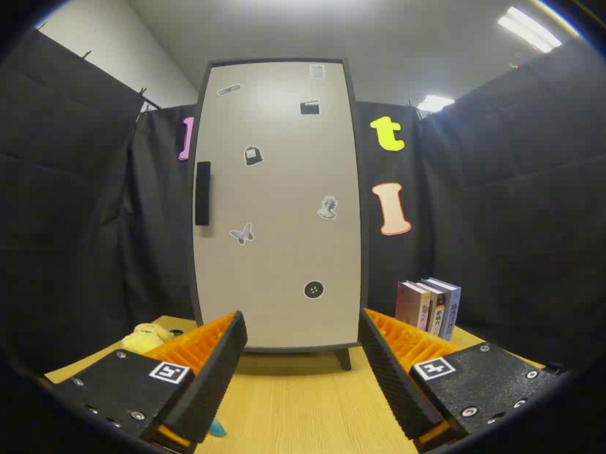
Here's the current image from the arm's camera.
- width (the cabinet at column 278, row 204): 33.8 cm
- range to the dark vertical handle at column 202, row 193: 44.8 cm
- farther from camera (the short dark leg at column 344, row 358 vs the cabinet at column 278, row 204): the short dark leg
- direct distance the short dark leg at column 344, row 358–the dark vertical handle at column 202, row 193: 61.2 cm
